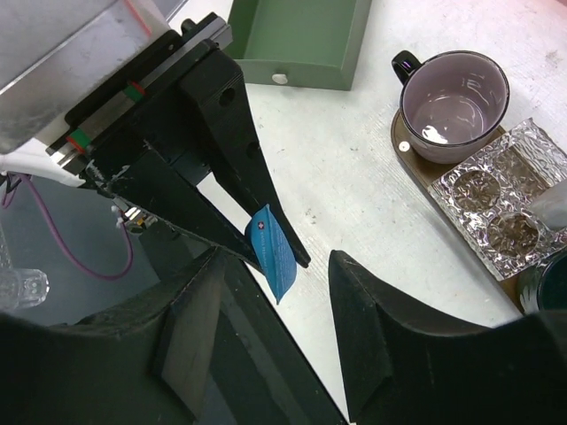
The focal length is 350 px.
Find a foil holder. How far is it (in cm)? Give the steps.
Location: (485, 195)
Endpoints: (481, 150), (551, 253)
Size in the image = √((551 − 481)² + (253 − 150)²) = 125 px
True size ≈ 9.9 cm
Distance from the camera = focal length × true size ÷ size in the image = 350 × 9.9 ÷ 125 = 27.7 cm
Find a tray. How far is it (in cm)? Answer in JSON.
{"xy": [423, 172], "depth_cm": 39.2}
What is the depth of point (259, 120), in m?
0.516
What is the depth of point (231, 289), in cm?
50.0
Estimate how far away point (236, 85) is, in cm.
12.7
